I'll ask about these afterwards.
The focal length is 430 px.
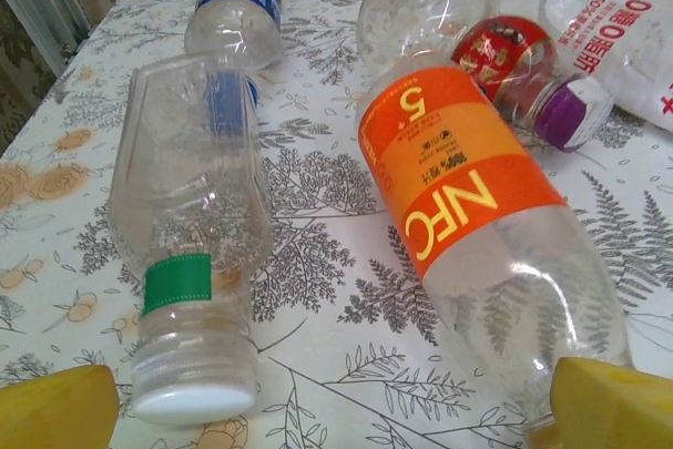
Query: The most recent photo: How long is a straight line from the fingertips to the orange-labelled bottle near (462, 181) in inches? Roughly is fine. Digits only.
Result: 3
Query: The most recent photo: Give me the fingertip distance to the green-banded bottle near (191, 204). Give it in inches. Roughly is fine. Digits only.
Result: 4
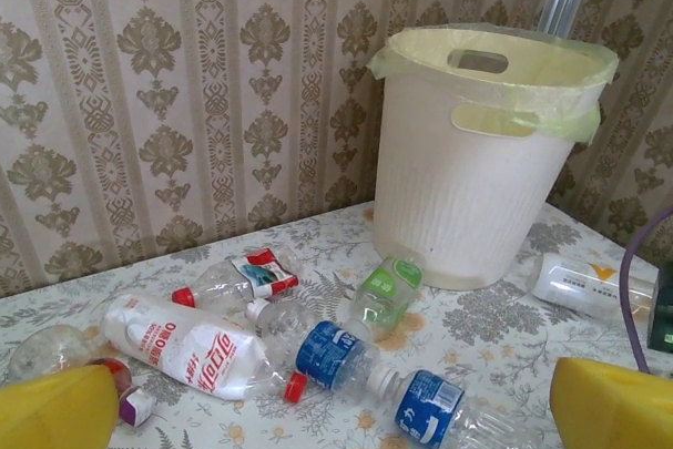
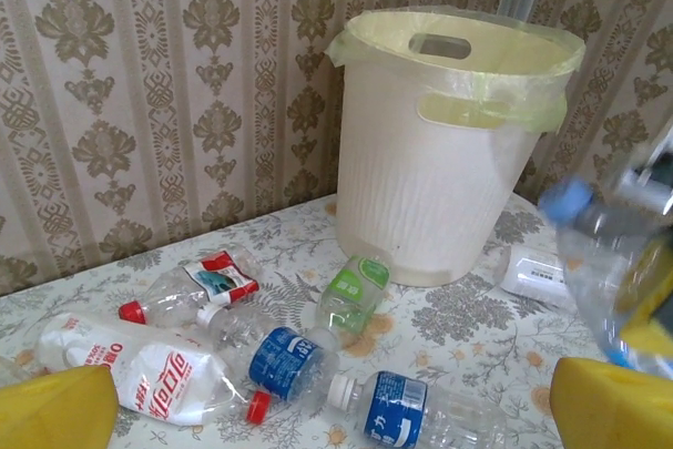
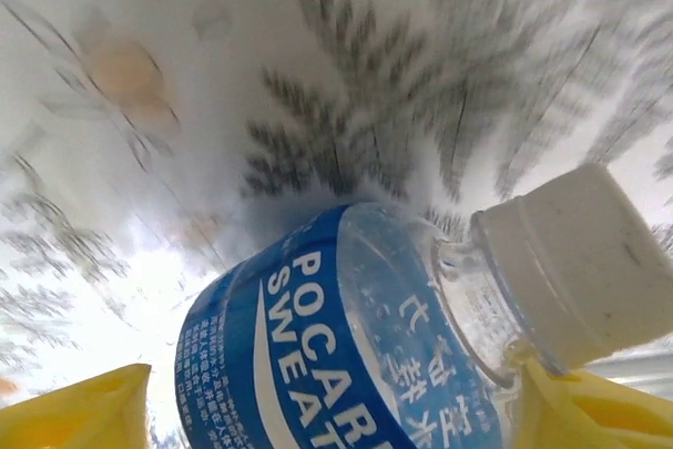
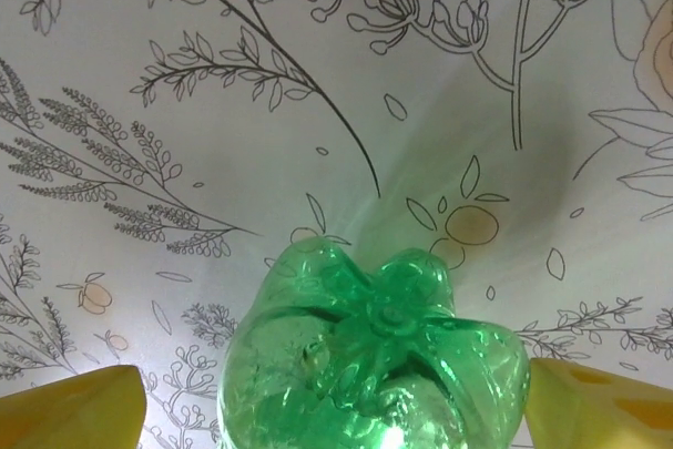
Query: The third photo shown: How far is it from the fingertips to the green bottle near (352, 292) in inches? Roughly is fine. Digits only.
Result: 16
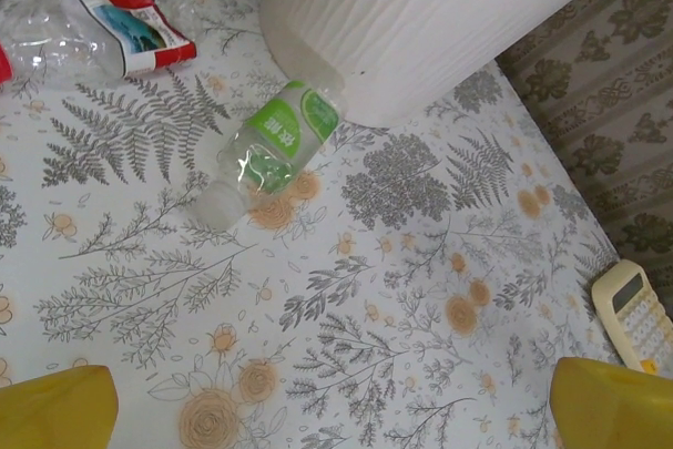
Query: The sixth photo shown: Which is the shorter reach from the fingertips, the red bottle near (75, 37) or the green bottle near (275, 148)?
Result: green bottle
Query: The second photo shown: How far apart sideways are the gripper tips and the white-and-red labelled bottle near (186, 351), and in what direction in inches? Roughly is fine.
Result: left by 6
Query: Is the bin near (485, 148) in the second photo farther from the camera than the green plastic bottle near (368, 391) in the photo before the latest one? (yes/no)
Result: Yes.
